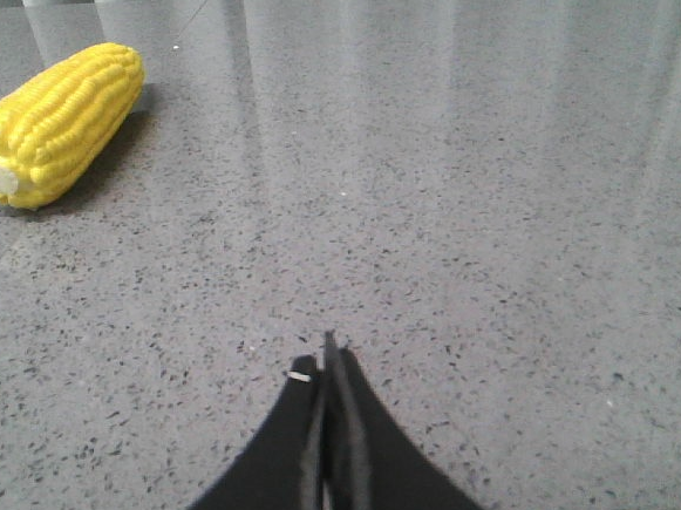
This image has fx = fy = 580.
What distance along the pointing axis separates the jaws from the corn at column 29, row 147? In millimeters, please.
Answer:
The corn at column 29, row 147: 158 millimeters.
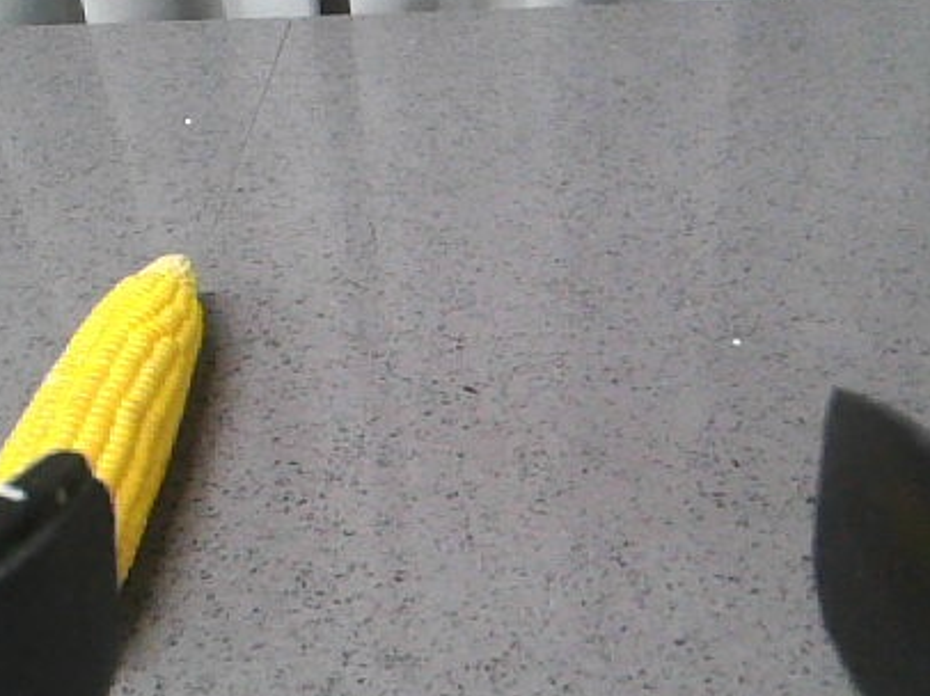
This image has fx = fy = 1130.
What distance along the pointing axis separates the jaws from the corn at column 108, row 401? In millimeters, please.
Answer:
The corn at column 108, row 401: 225 millimeters.
